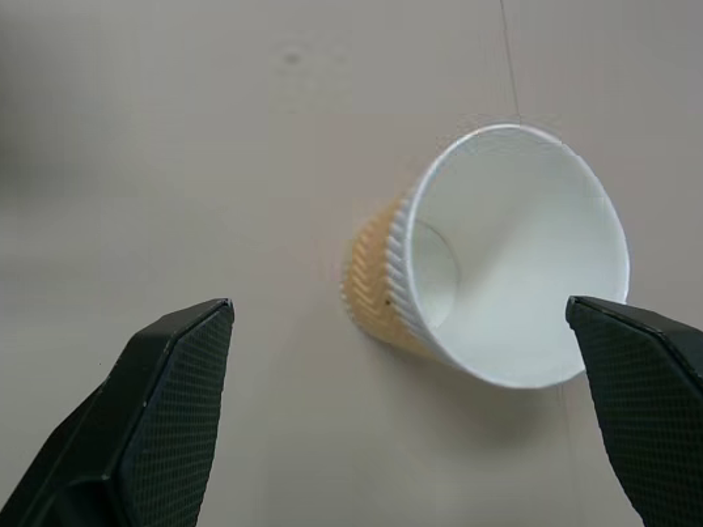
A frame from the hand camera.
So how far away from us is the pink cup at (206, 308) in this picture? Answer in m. Not in the image
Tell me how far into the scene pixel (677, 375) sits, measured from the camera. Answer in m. 0.070
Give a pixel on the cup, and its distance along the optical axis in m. (498, 260), 0.208 metres
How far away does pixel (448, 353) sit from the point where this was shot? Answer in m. 0.147
